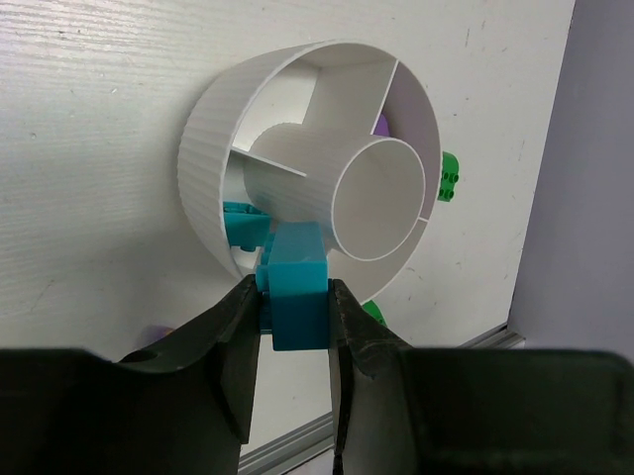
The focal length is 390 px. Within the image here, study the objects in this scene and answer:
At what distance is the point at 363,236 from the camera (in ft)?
0.72

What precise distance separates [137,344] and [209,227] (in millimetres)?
131

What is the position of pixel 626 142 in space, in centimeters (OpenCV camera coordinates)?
(39.2, -12.3, 47.6)

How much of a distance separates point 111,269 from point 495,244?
44.5 centimetres

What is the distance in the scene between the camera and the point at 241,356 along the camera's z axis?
0.10m

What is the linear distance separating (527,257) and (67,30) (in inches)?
24.73

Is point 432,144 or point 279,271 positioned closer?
point 279,271

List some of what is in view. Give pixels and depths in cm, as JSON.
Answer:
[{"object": "cyan lego", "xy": [297, 282], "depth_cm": 12.8}]

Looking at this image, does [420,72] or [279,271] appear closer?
[279,271]

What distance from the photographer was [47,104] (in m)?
0.20

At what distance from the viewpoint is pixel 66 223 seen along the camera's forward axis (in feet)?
0.73

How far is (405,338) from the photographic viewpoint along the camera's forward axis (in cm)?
44.8

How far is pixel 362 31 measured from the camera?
0.29m

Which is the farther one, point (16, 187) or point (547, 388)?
point (16, 187)

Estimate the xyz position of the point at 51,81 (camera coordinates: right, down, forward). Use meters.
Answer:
(-0.133, -0.082, 0.198)

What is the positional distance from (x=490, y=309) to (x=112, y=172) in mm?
506

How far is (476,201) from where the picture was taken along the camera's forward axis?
445 mm

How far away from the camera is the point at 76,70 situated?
0.666 feet
